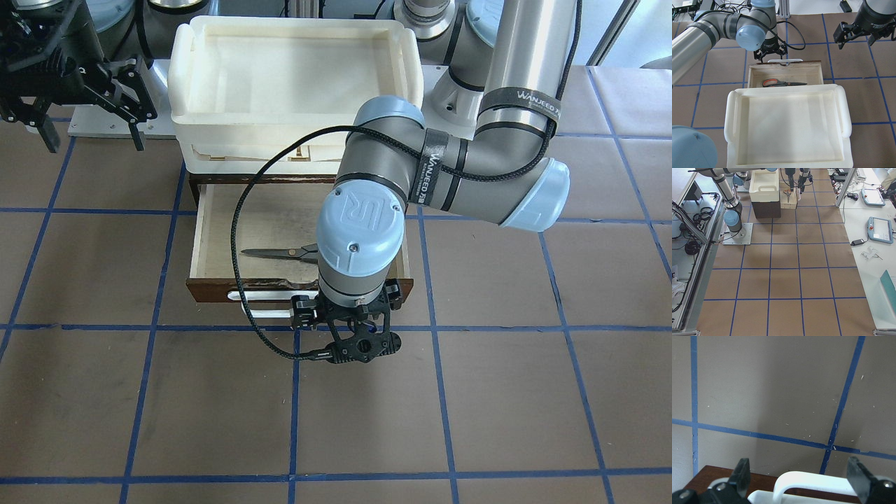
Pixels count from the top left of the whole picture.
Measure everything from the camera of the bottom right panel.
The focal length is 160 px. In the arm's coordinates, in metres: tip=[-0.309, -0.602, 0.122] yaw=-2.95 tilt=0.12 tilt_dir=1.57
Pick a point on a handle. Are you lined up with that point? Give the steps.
Handle: pixel (812, 481)
Going straight down, the gripper lands at: (796, 420)
Error right in the image ~ 0.018 m
Error up in the image ~ -0.046 m
Image right, in the arm's axes = (cos(yaw), sin(yaw)) = (cos(-2.95), sin(-2.95)) = (-0.982, -0.190)
Image up, in the arm's axes = (-sin(yaw), cos(yaw)) = (0.190, -0.982)
Move = error right * image right + error up * image up = 0.018 * (-0.982, -0.190) + (-0.046) * (0.190, -0.982) = (-0.026, 0.042) m
New position = tip + move = (-0.309, -0.602) + (-0.026, 0.042) = (-0.335, -0.560) m
Length of the move = sqrt((-0.026)**2 + 0.042**2) = 0.049 m
Lined up (within 0.02 m)? 0.049 >= 0.02, so no
